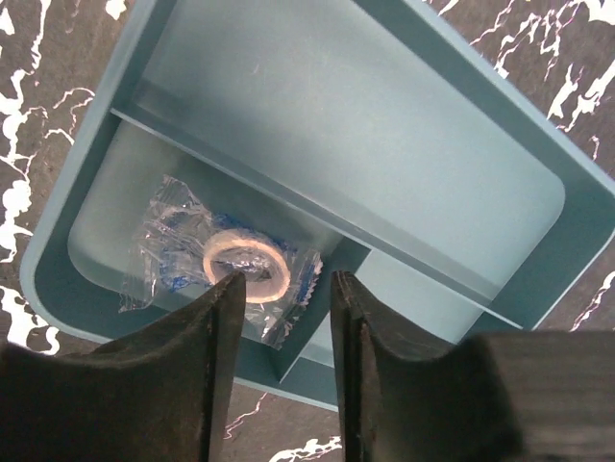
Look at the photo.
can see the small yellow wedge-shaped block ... 0
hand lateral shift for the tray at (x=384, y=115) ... 4 cm right
